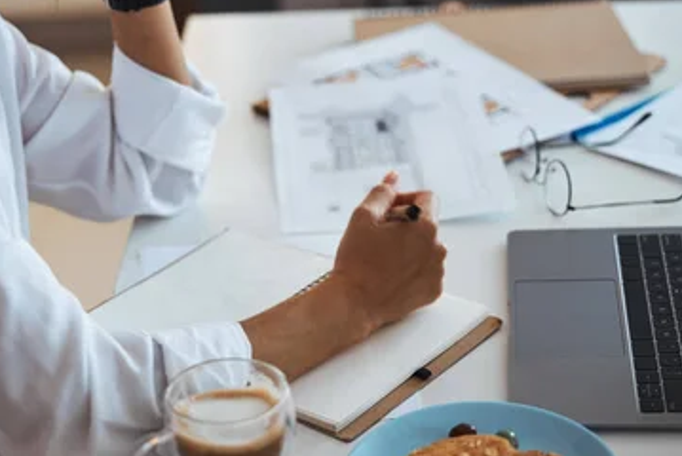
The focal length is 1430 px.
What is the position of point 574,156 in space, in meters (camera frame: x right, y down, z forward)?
(0.25, -0.08, 1.56)

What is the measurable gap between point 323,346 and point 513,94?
625 millimetres

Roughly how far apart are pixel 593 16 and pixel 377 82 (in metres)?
0.35

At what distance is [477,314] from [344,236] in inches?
5.2

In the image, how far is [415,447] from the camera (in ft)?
3.40

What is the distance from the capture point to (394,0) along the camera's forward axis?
125 inches

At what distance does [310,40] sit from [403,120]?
1.10ft

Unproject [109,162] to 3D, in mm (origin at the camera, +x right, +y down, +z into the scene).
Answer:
(-242, -68, 1488)

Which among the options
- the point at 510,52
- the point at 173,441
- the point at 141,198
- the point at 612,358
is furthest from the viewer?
the point at 510,52

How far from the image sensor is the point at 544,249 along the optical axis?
52.7 inches

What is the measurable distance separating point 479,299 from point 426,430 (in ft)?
0.82

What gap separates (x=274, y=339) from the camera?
1138mm

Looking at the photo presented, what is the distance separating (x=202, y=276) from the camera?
1300mm

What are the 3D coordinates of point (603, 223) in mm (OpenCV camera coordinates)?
(256, -5, 1408)

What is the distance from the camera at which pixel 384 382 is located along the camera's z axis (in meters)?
1.13

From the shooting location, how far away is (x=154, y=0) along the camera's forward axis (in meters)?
1.47

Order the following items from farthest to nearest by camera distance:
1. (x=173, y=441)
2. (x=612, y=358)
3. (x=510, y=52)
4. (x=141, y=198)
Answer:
(x=510, y=52)
(x=141, y=198)
(x=612, y=358)
(x=173, y=441)

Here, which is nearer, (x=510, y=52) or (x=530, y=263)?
(x=530, y=263)

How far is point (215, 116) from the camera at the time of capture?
4.98 feet

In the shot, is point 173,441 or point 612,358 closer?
point 173,441

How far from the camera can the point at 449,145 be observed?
5.14 ft

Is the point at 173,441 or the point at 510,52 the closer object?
the point at 173,441

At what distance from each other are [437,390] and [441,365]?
0.03 m
